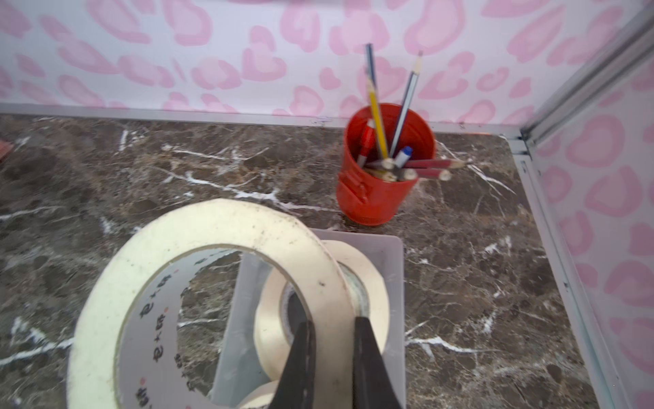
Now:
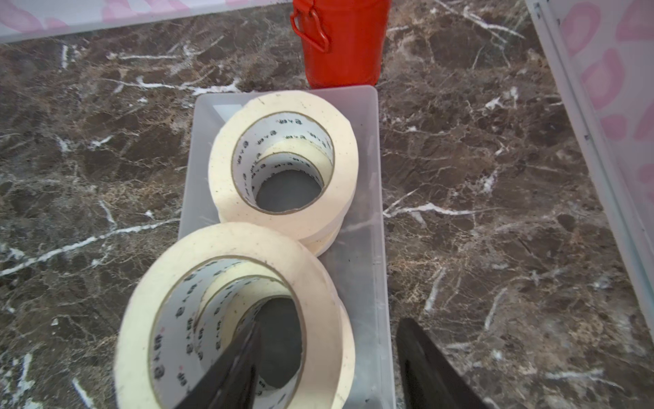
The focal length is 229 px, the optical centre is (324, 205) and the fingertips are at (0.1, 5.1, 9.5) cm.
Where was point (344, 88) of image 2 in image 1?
[374, 233]
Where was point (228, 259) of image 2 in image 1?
out of view
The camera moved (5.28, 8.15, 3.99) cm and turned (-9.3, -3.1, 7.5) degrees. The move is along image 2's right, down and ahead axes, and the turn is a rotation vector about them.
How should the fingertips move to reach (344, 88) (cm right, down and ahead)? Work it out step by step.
Same point in image 1: (374, 233)
Lens distortion: small, but non-square pixels can throw off triangulation
Depth ≈ 21.1 cm
Right of the camera ≈ 1.9 cm
Down from the camera ≈ -10.0 cm
Offset = (right, down, depth) - fingertips = (1.9, -10.0, 21.1) - (0.1, 5.1, 9.5) = (1.8, -15.1, 11.6) cm
Between the fingers? no
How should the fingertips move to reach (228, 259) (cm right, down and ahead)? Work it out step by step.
Same point in image 1: out of view, so can't triangulate
Depth ≈ 12.5 cm
Right of the camera ≈ -5.2 cm
Down from the camera ≈ 2.8 cm
Offset = (right, down, depth) - fingertips = (-5.2, 2.8, 12.5) - (0.1, 5.1, 9.5) = (-5.3, -2.3, 3.0) cm
Between the fingers? no
